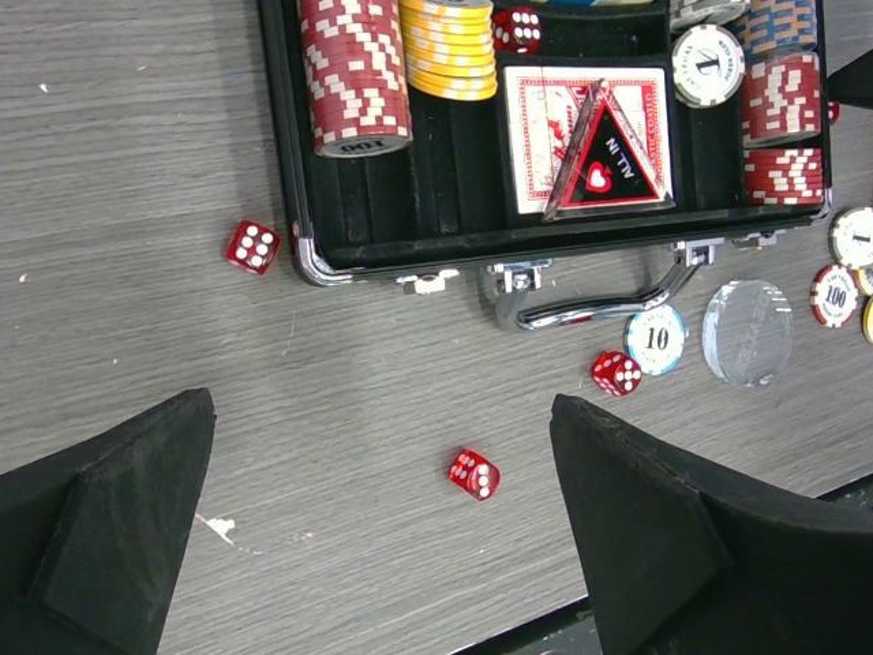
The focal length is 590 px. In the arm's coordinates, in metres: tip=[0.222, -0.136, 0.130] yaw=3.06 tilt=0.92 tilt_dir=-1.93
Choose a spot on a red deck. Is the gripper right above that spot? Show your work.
Red deck: pixel (535, 128)
Going straight down, the gripper lands at: (289, 369)
Error right in the image ≈ 0.105 m
Error up in the image ≈ 0.109 m
Image right, in the arm's axes = (cos(yaw), sin(yaw)) = (cos(3.06), sin(3.06)) = (-0.997, 0.082)
Image up, in the arm's axes = (-sin(yaw), cos(yaw)) = (-0.082, -0.997)
Move = error right · image right + error up · image up = 0.105 · (-0.997, 0.082) + 0.109 · (-0.082, -0.997) = (-0.114, -0.100) m
New position = tip + move = (0.222, -0.136) + (-0.114, -0.100) = (0.108, -0.236) m
Length of the move = √((-0.114)² + (-0.100)²) = 0.152 m
Lined up (within 0.02 m)? 0.152 ≥ 0.02, so no
